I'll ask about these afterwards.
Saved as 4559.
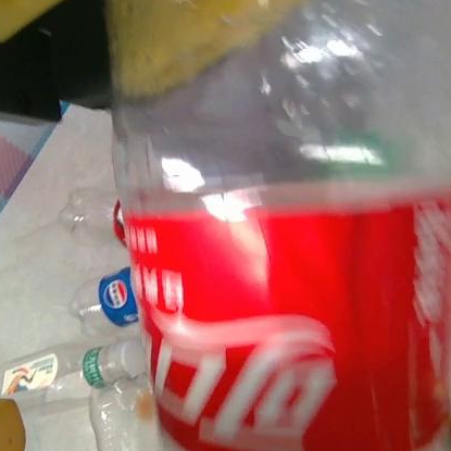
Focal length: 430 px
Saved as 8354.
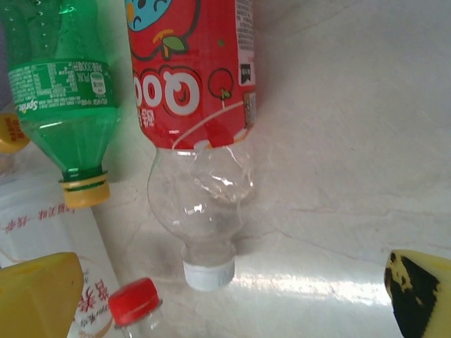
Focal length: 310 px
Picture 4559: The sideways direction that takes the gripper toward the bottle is left.
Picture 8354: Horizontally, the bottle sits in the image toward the left.
